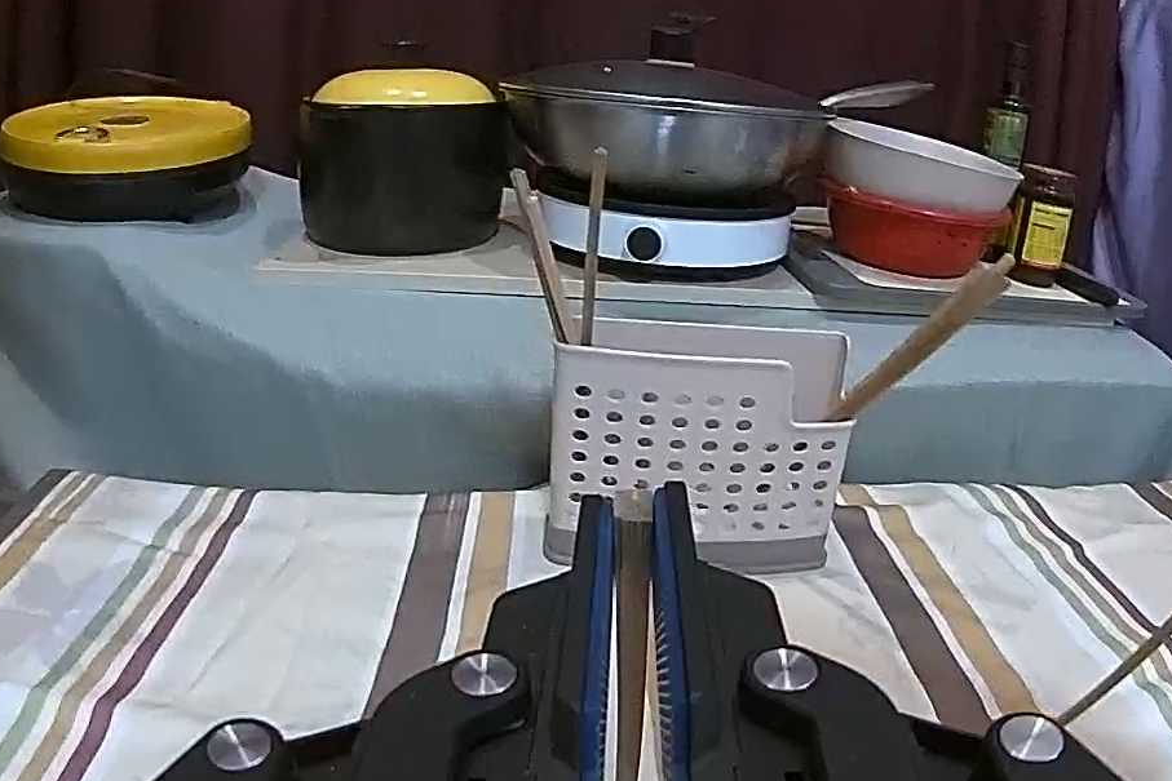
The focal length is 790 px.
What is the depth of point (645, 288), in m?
0.701
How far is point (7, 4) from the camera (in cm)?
83.2
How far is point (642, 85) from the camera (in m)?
0.651
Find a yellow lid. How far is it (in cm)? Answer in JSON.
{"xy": [78, 136], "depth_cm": 60.6}
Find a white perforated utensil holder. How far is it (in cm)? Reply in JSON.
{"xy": [717, 409], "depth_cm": 45.2}
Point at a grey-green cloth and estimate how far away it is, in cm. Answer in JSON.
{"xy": [27, 345], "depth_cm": 58.5}
